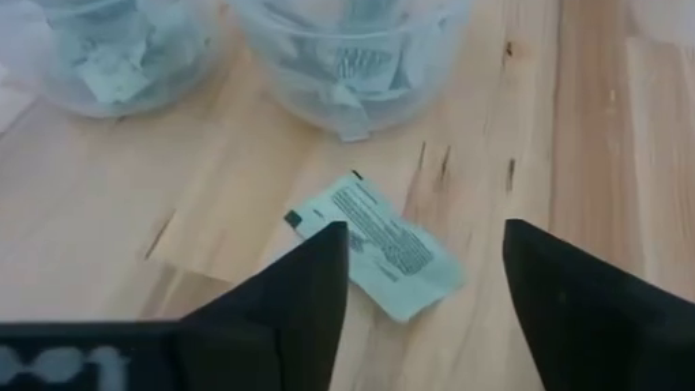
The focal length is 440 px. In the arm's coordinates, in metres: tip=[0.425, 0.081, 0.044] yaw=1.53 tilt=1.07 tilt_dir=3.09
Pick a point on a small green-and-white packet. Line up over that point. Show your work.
Small green-and-white packet: at (380, 245)
Going straight down, the gripper lands at: (419, 312)
Offset right in the image: about -0.013 m
Offset up in the image: about 0.024 m
Image right, in the arm's axes = (cos(yaw), sin(yaw)) = (cos(1.53), sin(1.53)) = (0.041, 0.999)
Image up, in the arm's axes = (-sin(yaw), cos(yaw)) = (-0.999, 0.041)
Move = offset right * image right + offset up * image up = -0.013 * (0.041, 0.999) + 0.024 * (-0.999, 0.041) = (-0.025, -0.012) m
New position = tip + move = (0.425, 0.081) + (-0.025, -0.012) = (0.400, 0.069) m
Length of the move = sqrt((-0.025)^2 + (-0.012)^2) = 0.028 m
Already lined up (within 0.02 m)? 0.028 >= 0.02, so no
